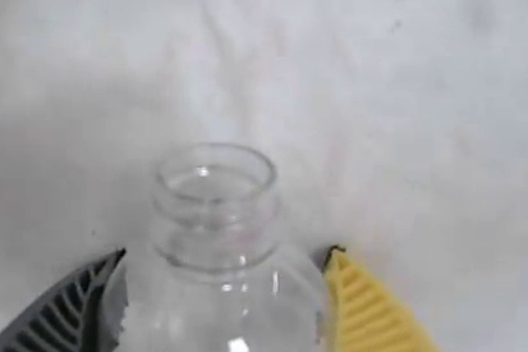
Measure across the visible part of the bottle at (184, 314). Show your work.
True size ≈ 4.3 cm
Edge pixels: (100, 312), (326, 318)
Size in pixels = √((326 - 100)² + (318 - 312)²) = 226 px
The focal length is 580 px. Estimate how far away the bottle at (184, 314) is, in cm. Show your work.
Depth = focal length · true size / size in pixels = 580 · 4.3 / 226 = 11.0 cm
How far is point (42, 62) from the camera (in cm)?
11.5
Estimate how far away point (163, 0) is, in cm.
10.9
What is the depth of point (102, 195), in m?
0.130
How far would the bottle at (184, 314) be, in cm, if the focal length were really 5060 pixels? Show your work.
Depth = focal length · true size / size in pixels = 5060 · 4.3 / 226 = 96.3 cm
